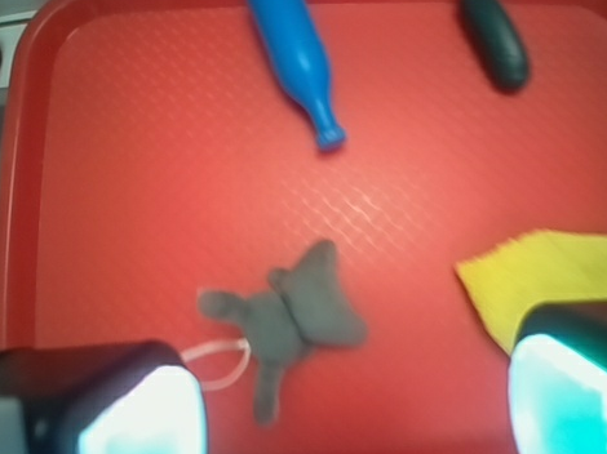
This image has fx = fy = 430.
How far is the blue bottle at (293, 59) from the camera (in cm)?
24.3
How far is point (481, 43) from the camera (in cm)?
26.1
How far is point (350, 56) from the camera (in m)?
0.263
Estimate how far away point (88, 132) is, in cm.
24.5
